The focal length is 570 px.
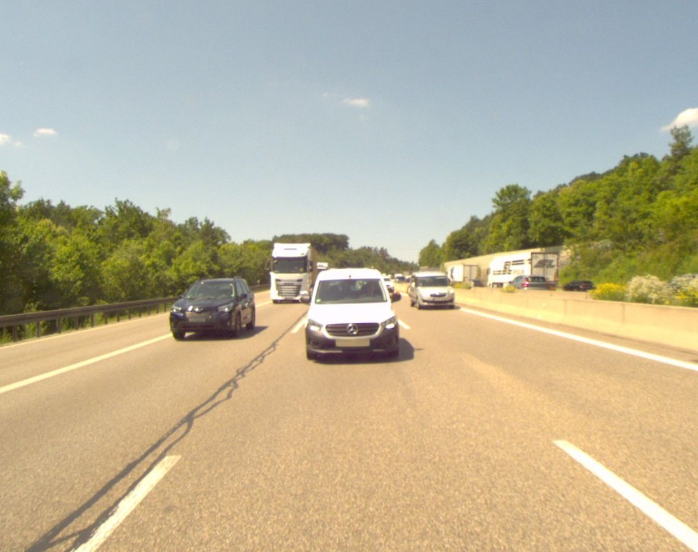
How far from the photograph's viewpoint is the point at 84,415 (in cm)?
734

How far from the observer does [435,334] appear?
52.9 ft

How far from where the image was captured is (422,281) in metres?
29.8

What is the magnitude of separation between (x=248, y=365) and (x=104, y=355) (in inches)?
168

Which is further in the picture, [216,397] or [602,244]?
[602,244]

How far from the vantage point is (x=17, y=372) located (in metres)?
11.2

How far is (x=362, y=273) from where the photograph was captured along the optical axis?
45.3 ft

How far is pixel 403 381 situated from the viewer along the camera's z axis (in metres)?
9.01

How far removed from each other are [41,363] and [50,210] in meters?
76.4

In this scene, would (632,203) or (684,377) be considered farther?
(632,203)

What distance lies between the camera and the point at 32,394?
887cm

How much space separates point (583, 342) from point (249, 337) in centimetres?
906

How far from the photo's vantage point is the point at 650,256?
62271mm

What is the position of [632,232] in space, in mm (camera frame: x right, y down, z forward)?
(35471, -5435, 71278)

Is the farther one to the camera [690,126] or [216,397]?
[690,126]

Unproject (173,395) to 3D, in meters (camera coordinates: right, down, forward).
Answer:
(-2.66, 1.82, 8.54)

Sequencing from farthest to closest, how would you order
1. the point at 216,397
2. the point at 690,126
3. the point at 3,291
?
the point at 690,126 > the point at 3,291 > the point at 216,397

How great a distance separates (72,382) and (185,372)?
6.37 feet

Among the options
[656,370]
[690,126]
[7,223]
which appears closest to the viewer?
[656,370]

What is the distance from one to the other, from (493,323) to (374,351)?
27.0ft

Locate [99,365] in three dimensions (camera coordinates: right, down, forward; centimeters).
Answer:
(-526, 189, 1186)

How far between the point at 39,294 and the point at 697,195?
61.8 m

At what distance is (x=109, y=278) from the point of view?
36.2 m
